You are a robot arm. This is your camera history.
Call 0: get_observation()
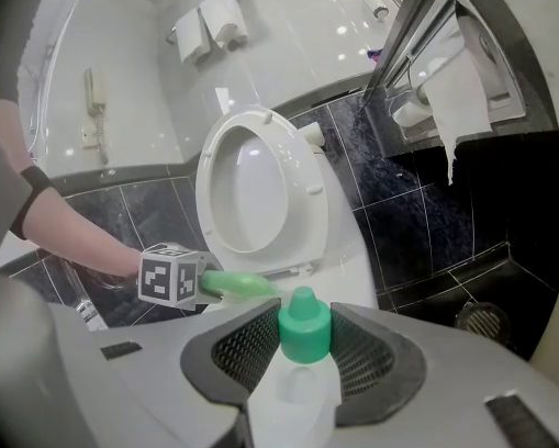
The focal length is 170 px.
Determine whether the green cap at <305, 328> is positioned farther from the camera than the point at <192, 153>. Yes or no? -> No.
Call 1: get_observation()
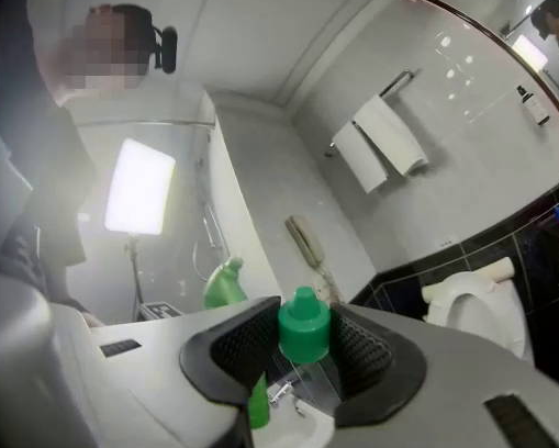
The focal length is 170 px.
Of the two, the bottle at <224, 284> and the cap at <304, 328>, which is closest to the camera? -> The cap.
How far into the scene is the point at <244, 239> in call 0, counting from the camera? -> 43.1 centimeters.
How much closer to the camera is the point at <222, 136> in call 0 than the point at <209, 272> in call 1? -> 54.3 centimeters.
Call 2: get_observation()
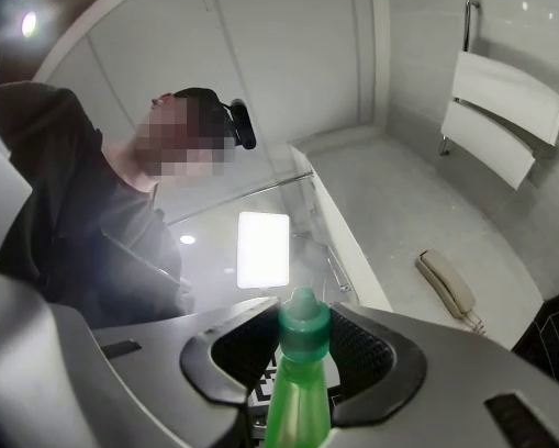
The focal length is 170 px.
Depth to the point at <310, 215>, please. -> 130.4 centimeters.
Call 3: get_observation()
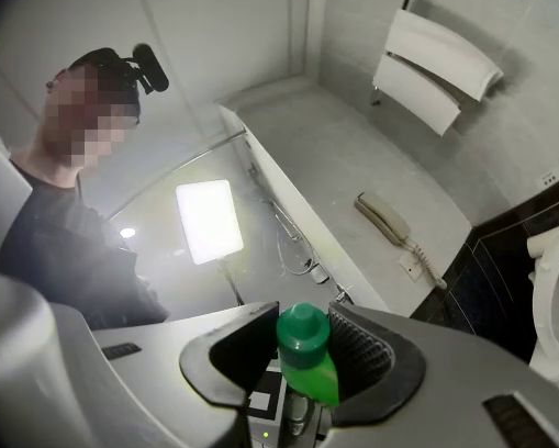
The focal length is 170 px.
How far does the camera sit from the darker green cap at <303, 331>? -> 9.2 centimeters.
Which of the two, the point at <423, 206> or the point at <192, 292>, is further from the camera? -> The point at <192, 292>.
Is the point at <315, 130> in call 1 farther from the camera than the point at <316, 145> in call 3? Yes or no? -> Yes.
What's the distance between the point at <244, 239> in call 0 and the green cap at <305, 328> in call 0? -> 35.7 centimeters.
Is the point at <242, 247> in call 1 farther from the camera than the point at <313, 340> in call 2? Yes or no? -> Yes.
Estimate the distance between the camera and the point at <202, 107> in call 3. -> 76.1 centimeters.
